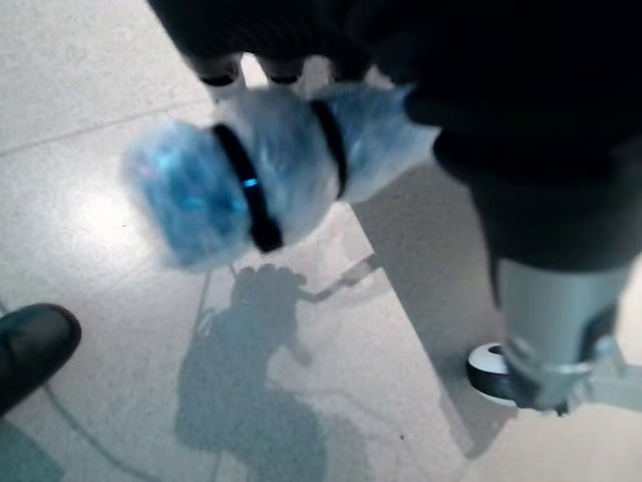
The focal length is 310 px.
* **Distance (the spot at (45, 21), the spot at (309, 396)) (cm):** 58
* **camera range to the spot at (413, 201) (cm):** 55
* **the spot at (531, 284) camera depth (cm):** 13
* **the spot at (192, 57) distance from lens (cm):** 9
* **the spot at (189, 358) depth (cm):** 37
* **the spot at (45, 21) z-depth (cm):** 38
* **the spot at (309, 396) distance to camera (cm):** 42
